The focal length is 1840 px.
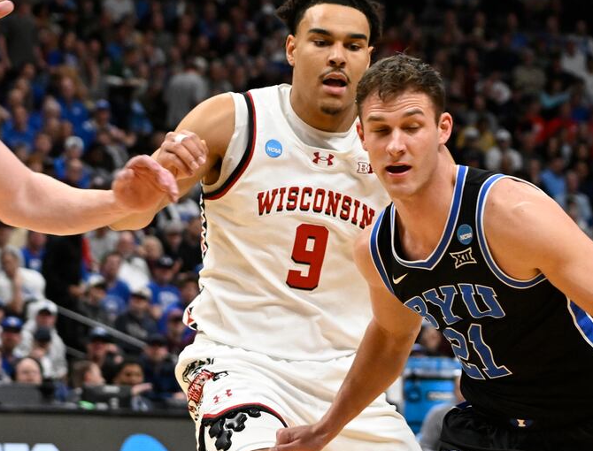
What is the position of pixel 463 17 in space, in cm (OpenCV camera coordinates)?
(291, -363, 3250)

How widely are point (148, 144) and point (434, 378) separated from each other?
638 centimetres

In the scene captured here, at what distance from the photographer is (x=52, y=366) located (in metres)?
17.0

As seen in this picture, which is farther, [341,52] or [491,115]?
[491,115]

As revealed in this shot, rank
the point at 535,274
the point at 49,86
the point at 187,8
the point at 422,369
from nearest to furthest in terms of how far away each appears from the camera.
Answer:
the point at 535,274 < the point at 422,369 < the point at 49,86 < the point at 187,8

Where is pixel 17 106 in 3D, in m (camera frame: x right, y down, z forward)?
(-3.24, -1.38, 21.44)

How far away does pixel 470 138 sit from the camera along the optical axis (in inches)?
1085

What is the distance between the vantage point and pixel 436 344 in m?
20.0

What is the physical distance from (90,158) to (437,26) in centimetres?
1175

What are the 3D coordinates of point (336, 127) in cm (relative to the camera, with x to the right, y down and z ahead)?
(14, -35, 656)

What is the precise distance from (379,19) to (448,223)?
1613 mm

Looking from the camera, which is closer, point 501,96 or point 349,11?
point 349,11

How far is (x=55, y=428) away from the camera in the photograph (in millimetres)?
15397

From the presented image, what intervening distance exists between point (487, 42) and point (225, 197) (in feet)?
84.0

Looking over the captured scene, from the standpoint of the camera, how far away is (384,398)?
6.53 metres

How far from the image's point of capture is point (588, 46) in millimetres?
31970

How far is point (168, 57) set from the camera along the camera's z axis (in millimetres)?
26277

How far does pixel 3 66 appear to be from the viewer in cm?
2280

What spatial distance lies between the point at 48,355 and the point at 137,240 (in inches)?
155

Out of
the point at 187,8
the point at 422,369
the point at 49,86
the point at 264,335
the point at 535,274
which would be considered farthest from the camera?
the point at 187,8

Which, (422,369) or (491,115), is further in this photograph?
(491,115)

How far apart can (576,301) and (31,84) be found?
62.0 ft

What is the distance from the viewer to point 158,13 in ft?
90.5
